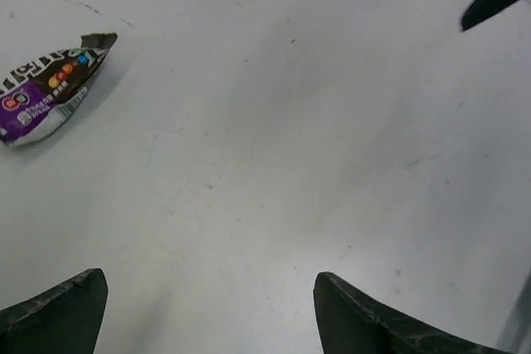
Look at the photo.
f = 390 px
From the lens, the small purple candy is about 30 centimeters away.
The lateral offset of the small purple candy from the gripper fingertips is 13 centimeters left.
